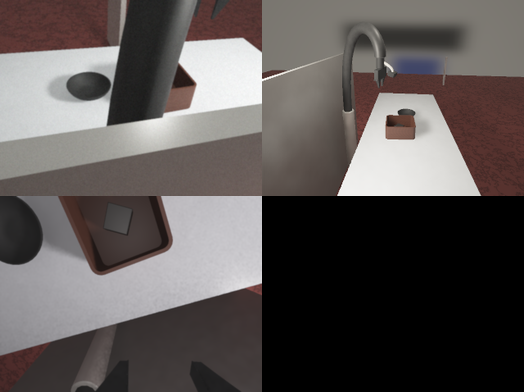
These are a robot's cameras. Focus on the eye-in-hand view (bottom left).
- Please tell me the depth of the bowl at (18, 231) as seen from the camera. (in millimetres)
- 353 mm
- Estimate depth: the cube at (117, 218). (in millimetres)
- 297 mm
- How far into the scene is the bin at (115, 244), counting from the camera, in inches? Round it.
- 14 in
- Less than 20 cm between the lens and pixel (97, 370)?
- no
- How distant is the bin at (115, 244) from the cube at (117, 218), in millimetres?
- 67 mm
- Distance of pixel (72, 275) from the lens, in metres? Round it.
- 0.38 m
